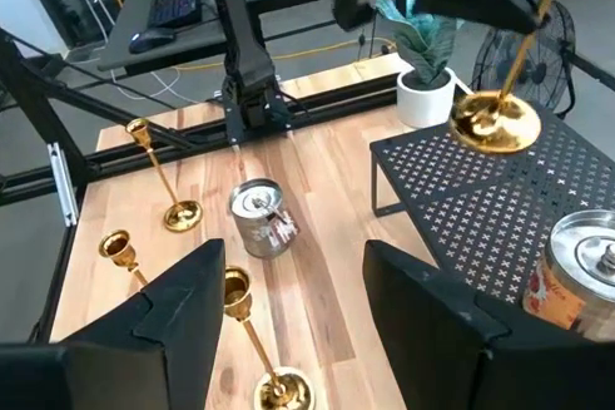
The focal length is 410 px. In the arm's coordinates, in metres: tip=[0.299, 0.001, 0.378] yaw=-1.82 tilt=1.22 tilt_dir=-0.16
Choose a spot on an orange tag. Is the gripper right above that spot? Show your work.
Orange tag: at (551, 302)
Where the gripper would land: below the image
Error right in the image ≈ 0.149 m
Error up in the image ≈ 0.088 m
Image right, in the arm's axes = (cos(yaw), sin(yaw)) = (cos(-1.82), sin(-1.82)) = (-0.247, -0.969)
Image up, in the arm's axes = (-sin(yaw), cos(yaw)) = (0.969, -0.247)
Move = error right · image right + error up · image up = 0.149 · (-0.247, -0.969) + 0.088 · (0.969, -0.247) = (0.048, -0.166) m
New position = tip + move = (0.299, 0.001) + (0.048, -0.166) = (0.347, -0.165) m
Distance to move = √(0.048² + (-0.166)²) = 0.173 m
Lined up (within 0.02 m)? 0.173 ≥ 0.02, so no
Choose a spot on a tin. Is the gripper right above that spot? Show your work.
Tin: at (262, 216)
Where the gripper would land: below the image
Error right in the image ≈ -0.082 m
Error up in the image ≈ 0.306 m
Image right, in the arm's axes = (cos(yaw), sin(yaw)) = (cos(-1.82), sin(-1.82)) = (-0.247, -0.969)
Image up, in the arm's axes = (-sin(yaw), cos(yaw)) = (0.969, -0.247)
Move = error right · image right + error up · image up = -0.082 · (-0.247, -0.969) + 0.306 · (0.969, -0.247) = (0.317, 0.004) m
New position = tip + move = (0.299, 0.001) + (0.317, 0.004) = (0.616, 0.005) m
Distance to move = √(0.317² + 0.004²) = 0.317 m
Lined up (within 0.02 m)? 0.317 ≥ 0.02, so no
